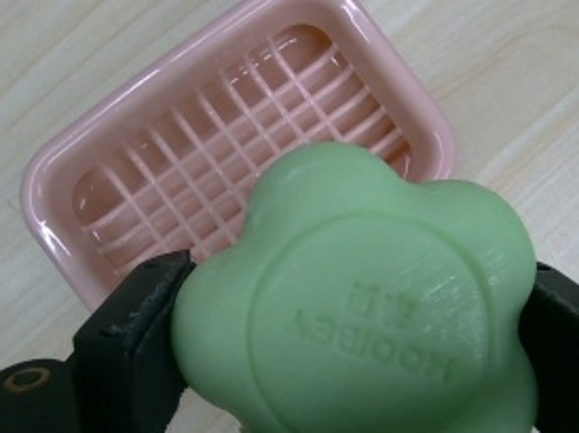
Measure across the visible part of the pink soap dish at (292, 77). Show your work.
Real size ≈ 12.5 cm
Edges: (24, 209), (406, 66)
Size in the image = √((406 - 24)² + (209 - 66)²) = 408 px
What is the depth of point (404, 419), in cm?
7.3
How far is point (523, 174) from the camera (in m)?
0.174
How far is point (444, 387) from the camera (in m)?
0.072
